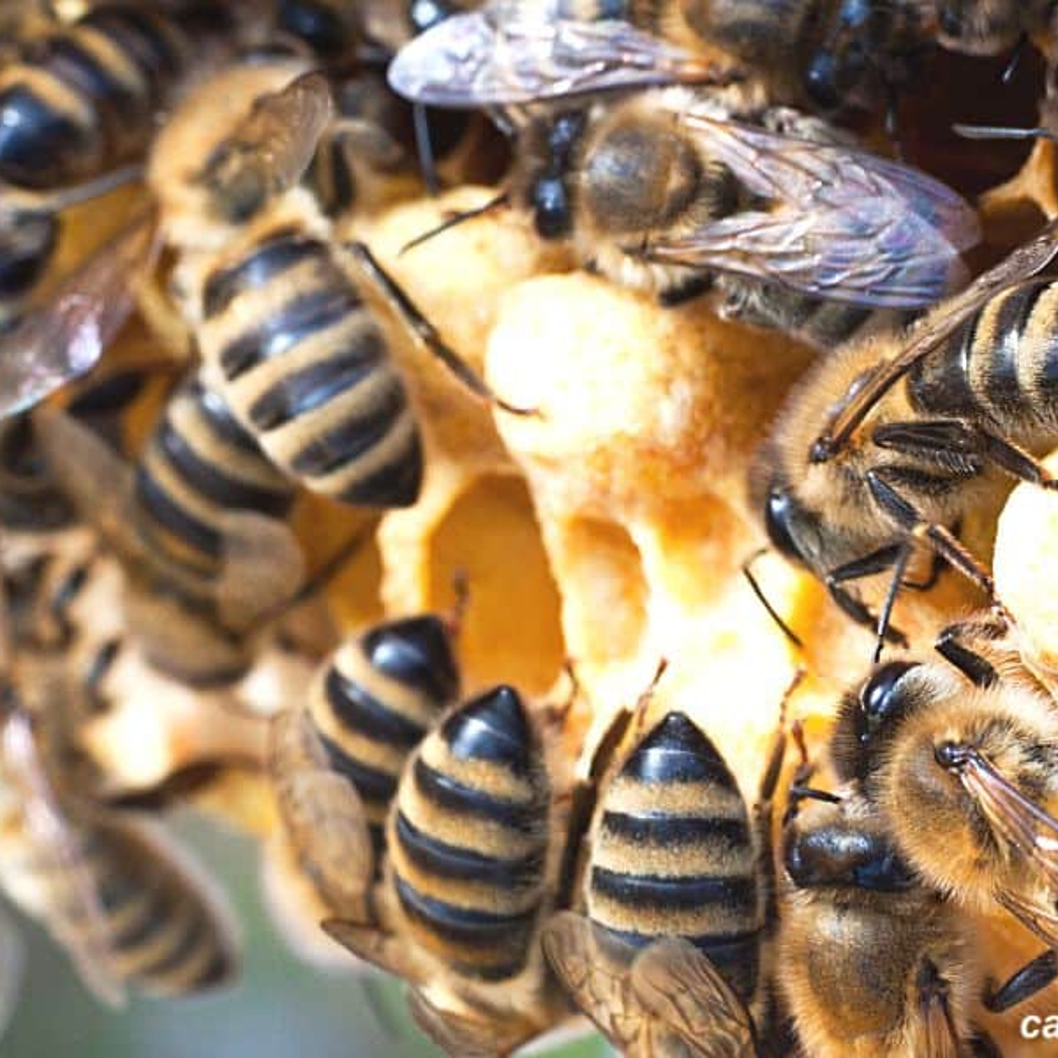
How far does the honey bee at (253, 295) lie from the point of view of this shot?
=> about 8.7 cm
